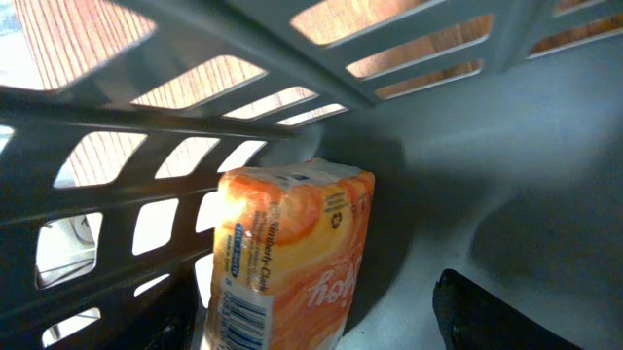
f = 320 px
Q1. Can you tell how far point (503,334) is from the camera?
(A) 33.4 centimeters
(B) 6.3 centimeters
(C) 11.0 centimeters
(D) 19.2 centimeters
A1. B

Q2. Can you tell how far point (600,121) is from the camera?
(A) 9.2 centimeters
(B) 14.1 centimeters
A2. A

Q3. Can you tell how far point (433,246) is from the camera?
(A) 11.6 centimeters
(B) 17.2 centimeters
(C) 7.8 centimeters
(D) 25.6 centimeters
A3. A

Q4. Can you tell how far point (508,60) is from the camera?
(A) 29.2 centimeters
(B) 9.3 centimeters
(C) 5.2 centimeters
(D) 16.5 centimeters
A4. B

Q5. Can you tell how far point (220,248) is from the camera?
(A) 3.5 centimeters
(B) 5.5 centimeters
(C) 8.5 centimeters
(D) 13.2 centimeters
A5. C

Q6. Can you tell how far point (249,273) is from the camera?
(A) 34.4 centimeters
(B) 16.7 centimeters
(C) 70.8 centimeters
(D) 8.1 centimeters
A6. D

